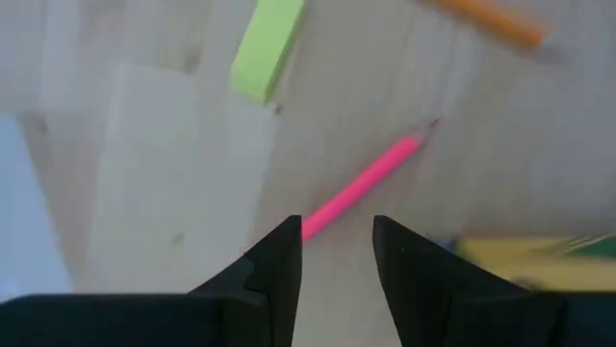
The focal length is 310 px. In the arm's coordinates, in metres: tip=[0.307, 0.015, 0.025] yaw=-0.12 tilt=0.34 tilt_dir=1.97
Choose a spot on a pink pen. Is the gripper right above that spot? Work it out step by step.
Pink pen: at (371, 178)
Where the gripper would land: (345, 213)
Error right in the picture ≈ 0.011 m
Error up in the picture ≈ 0.016 m
Picture right, in the arm's axes = (cos(yaw), sin(yaw)) = (cos(-0.12), sin(-0.12)) = (0.993, -0.120)
Picture up, in the arm's axes = (-sin(yaw), cos(yaw)) = (0.120, 0.993)
Move = error right · picture right + error up · picture up = 0.011 · (0.993, -0.120) + 0.016 · (0.120, 0.993) = (0.013, 0.015) m
New position = tip + move = (0.307, 0.015) + (0.013, 0.015) = (0.320, 0.030) m
Length of the move = √(0.013² + 0.015²) = 0.01985 m
Lined up (within 0.02 m)? 0.01985 < 0.02, so yes
